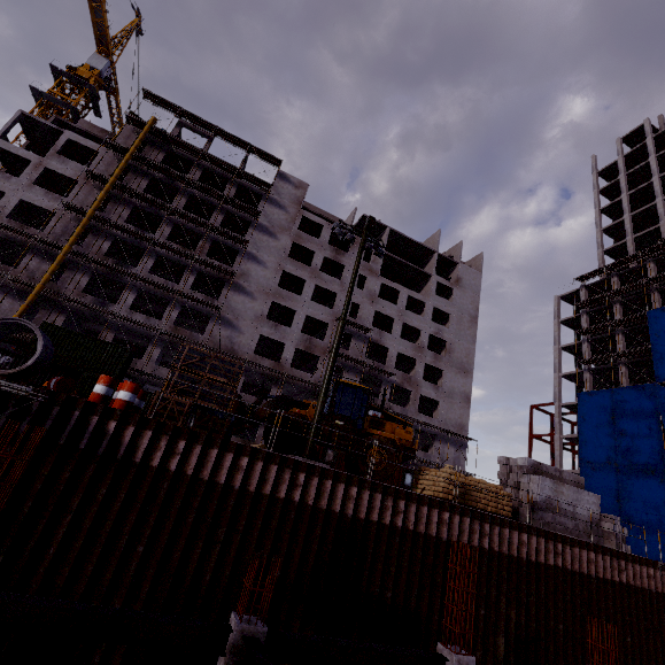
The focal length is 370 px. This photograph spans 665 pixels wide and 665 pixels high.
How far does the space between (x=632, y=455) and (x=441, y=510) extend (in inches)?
1303

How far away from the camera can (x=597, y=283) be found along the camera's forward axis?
47841 mm

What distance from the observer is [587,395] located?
137ft

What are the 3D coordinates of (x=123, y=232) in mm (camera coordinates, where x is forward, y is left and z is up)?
(35209, 20076, 9629)

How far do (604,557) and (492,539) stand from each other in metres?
6.53

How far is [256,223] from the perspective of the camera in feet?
129

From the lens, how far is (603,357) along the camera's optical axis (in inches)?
1657

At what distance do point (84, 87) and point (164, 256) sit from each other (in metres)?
32.9

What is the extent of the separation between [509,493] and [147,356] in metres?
28.7

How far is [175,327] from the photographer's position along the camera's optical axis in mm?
34988

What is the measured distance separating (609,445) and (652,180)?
125ft

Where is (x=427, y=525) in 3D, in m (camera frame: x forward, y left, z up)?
(13.92, -3.55, -7.17)

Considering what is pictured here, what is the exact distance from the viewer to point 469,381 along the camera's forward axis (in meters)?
47.1

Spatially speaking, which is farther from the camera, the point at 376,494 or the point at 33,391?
the point at 376,494

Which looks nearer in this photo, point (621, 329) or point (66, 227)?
point (66, 227)

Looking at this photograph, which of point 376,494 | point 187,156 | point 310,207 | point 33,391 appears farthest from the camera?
point 310,207

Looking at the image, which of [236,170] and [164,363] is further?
[164,363]

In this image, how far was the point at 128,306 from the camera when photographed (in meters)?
33.9

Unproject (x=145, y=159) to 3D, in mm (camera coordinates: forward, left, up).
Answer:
(36780, 18935, 17572)

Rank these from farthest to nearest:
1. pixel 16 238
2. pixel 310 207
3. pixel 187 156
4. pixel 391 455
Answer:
1. pixel 310 207
2. pixel 187 156
3. pixel 16 238
4. pixel 391 455

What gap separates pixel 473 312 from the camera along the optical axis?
50686 millimetres

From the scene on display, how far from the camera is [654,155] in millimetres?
50547

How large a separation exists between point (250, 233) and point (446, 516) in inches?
1367
